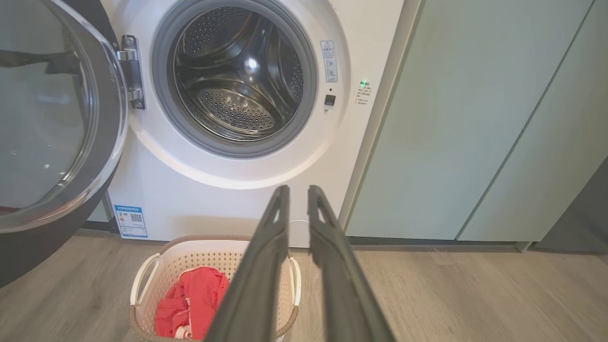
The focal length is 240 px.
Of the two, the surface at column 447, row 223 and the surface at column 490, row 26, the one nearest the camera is the surface at column 490, row 26.
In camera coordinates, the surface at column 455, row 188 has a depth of 70 cm.
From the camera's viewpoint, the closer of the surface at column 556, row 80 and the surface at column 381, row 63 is the surface at column 381, row 63.
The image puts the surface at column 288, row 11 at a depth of 44 cm.
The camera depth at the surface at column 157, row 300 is 49 cm.
